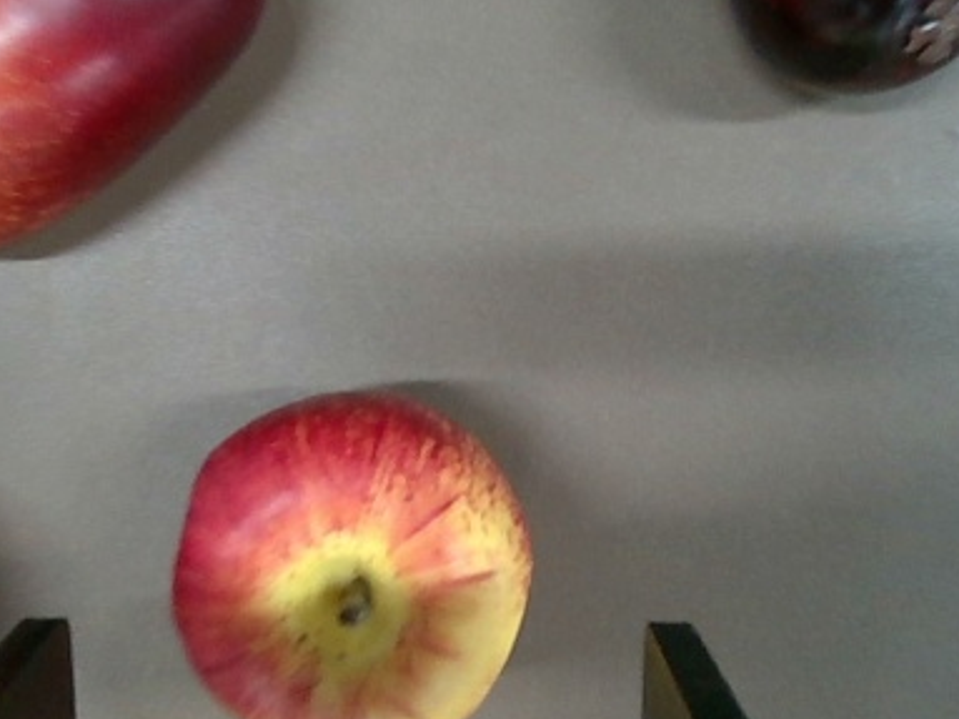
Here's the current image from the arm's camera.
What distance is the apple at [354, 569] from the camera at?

Looks like 7.2in.

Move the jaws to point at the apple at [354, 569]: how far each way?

0.1in left and 0.5in up in the gripper frame.

